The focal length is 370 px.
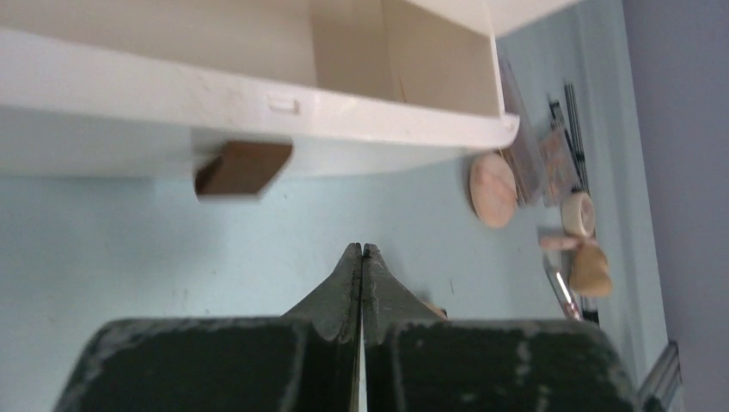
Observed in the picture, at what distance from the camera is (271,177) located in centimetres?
11.9

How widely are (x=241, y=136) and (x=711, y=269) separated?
2.924 ft

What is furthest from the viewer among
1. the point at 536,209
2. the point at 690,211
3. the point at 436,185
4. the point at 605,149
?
the point at 690,211

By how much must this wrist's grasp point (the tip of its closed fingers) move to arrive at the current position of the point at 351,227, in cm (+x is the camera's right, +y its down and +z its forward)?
(-0.7, -0.6, 5.4)

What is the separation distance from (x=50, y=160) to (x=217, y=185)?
0.044m

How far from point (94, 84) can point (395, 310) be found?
0.075 metres

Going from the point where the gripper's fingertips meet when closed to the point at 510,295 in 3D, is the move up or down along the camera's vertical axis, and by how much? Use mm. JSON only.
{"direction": "down", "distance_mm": 57}

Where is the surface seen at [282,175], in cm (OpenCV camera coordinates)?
(-3.9, -1.5, 17.3)

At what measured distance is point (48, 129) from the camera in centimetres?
7.7

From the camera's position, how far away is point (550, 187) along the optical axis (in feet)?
1.234

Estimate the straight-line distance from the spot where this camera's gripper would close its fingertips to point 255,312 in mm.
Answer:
57

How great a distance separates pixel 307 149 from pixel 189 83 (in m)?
0.047

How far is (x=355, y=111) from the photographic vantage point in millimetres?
113

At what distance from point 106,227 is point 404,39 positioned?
0.572ft

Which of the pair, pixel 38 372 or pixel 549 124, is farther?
pixel 549 124

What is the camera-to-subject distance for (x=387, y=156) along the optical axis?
0.157 m

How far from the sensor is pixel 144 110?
0.075 m

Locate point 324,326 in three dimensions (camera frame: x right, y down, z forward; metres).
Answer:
(-0.008, 0.023, 0.070)

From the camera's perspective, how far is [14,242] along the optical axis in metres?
0.114

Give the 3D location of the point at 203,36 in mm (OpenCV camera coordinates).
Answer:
(-70, -74, 159)

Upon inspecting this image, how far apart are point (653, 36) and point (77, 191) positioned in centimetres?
93.4

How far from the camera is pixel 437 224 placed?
25.4 cm

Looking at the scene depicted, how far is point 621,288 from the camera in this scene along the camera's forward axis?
20.40 inches

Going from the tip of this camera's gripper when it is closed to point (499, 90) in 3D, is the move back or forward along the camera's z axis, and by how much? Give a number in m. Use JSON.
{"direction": "forward", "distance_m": 0.026}

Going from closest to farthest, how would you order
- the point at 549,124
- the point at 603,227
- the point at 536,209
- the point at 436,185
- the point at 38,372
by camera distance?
the point at 38,372
the point at 436,185
the point at 536,209
the point at 549,124
the point at 603,227

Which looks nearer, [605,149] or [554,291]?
[554,291]
